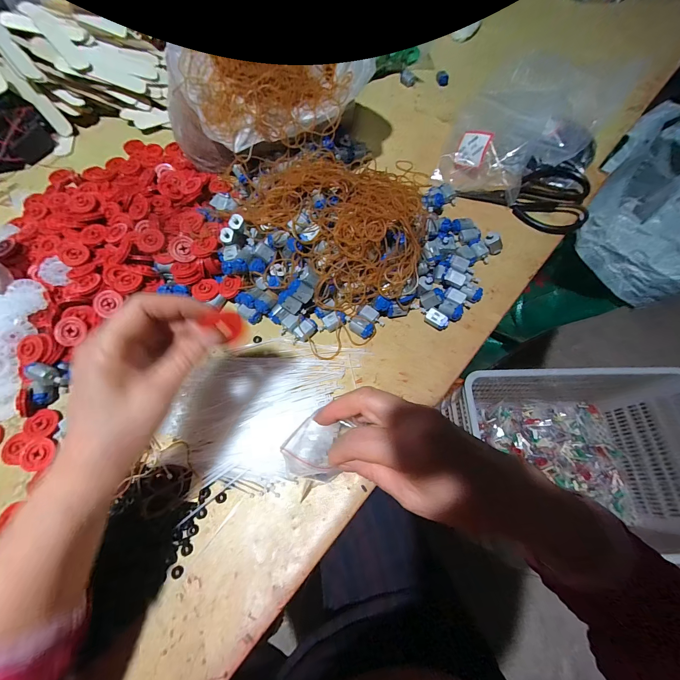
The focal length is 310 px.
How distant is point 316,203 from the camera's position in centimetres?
38.1

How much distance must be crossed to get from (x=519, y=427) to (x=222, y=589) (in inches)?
37.00

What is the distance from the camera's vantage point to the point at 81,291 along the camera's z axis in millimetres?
366

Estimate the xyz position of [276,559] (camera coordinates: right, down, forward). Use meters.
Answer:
(-0.059, 0.202, 0.287)

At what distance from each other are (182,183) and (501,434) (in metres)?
1.039

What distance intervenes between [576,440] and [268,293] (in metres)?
1.076

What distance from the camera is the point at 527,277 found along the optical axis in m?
0.408

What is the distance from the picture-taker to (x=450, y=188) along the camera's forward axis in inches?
17.99

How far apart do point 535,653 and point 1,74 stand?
1623 millimetres

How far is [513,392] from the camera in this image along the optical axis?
984mm

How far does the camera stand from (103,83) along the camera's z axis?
50.0 cm

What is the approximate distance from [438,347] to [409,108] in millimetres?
464

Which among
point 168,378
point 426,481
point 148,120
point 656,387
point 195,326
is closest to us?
point 426,481

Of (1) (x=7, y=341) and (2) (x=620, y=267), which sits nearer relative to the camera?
(1) (x=7, y=341)

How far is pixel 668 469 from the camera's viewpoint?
87.7 centimetres

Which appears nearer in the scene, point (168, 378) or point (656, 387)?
point (168, 378)

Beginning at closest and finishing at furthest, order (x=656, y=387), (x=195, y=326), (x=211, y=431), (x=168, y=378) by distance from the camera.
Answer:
(x=168, y=378)
(x=195, y=326)
(x=211, y=431)
(x=656, y=387)

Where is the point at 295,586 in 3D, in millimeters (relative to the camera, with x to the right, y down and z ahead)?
(-40, 221, 279)

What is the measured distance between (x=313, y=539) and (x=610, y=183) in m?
0.701

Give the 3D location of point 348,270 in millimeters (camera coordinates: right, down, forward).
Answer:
(9, -81, 362)

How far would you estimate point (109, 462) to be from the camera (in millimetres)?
191

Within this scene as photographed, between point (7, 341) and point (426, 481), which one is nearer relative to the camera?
point (426, 481)

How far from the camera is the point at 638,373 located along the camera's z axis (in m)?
0.883
